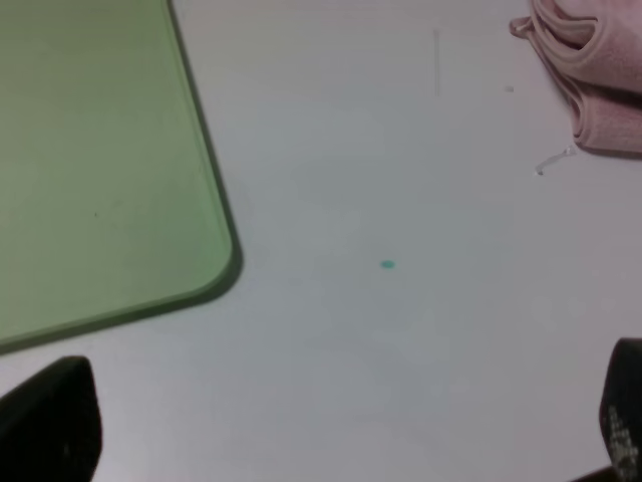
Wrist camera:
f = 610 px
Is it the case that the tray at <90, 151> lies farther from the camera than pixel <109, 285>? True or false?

true

